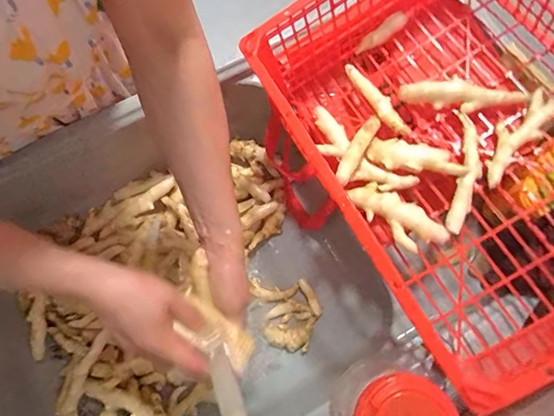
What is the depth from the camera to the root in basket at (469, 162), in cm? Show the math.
Opposite edges: (468, 116), (454, 235)
Physical span across the view ≈ 14.3 cm
Apparent span = sqrt((468 - 454)^2 + (235 - 116)^2) = 120 px
Focal length ≈ 390 px
Depth = focal length * physical span / apparent span = 390 * 14.3 / 120 = 46.5 cm
